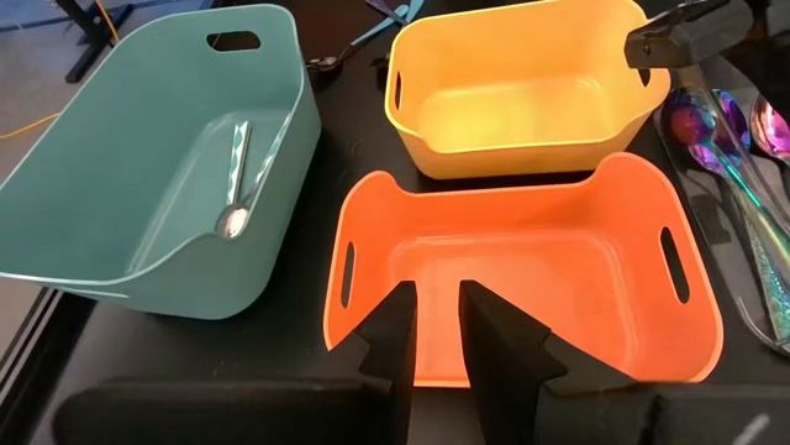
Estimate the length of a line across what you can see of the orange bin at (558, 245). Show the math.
Physical span: about 20.3 cm
Opposite edges: (331, 274), (703, 266)
Span in pixels = sqrt((703 - 331)^2 + (274 - 266)^2) = 372 px
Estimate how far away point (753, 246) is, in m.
0.278
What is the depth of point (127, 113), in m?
0.372
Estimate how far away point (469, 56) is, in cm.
38.3
